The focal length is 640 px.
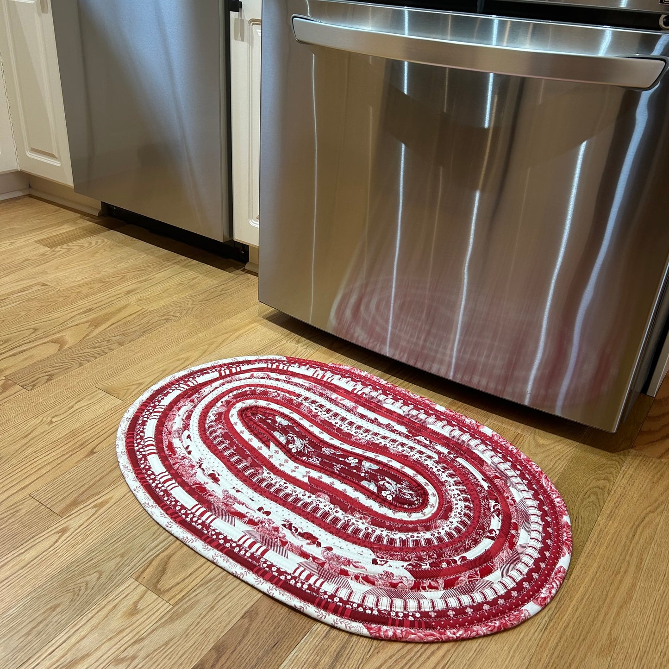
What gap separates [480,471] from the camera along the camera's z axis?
3.75ft

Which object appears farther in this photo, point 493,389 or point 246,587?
point 493,389

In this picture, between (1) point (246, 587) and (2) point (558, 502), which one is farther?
(2) point (558, 502)

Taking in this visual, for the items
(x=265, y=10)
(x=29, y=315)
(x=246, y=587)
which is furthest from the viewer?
(x=29, y=315)

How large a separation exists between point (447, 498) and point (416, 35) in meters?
0.79

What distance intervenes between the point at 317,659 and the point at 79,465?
546 mm

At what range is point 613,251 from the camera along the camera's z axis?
107 centimetres

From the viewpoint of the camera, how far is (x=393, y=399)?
1338 millimetres

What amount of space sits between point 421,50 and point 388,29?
9 cm

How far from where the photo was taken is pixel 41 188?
236 centimetres

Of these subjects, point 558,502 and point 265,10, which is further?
point 265,10

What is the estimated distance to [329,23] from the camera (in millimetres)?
1174

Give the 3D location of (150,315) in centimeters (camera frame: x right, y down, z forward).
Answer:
(-46, -5, 161)

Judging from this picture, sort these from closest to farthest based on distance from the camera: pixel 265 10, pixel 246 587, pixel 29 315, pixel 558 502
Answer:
pixel 246 587, pixel 558 502, pixel 265 10, pixel 29 315

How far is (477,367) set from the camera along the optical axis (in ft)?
4.25

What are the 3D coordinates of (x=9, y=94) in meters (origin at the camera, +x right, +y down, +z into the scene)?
(-1.07, -0.79, 2.11)

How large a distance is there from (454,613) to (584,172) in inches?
28.0

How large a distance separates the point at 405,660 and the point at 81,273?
1.40 metres

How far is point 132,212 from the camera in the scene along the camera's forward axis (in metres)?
2.05

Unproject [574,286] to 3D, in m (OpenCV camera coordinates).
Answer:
(0.42, -0.08, 1.12)

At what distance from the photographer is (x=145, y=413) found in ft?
4.05

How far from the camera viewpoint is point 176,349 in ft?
4.81
